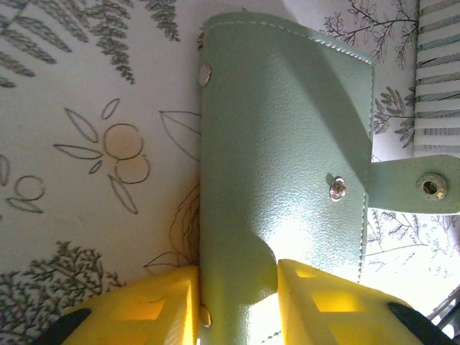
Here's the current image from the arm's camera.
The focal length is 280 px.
(1) A cursor meant for the ribbed silvery-white strip located at (436, 136) was placed on the sage-green folding wallet located at (288, 172) by mistake. Which direction, as seen in this photo, corrects it: left or right?
Solution: Right.
(2) Considering only the sage-green folding wallet located at (288, 172) and the ribbed silvery-white strip located at (436, 136), is the ribbed silvery-white strip located at (436, 136) in the background or the foreground?
Solution: The background.
(3) Which direction should the ribbed silvery-white strip located at (436, 136) be pushed, away from the camera or toward the camera, so it ends up the same distance from the lens as the sage-green folding wallet located at (288, 172)?
Solution: Toward the camera.
(4) Is the ribbed silvery-white strip located at (436, 136) lost if only the left half of the frame is kept?
Solution: Yes.
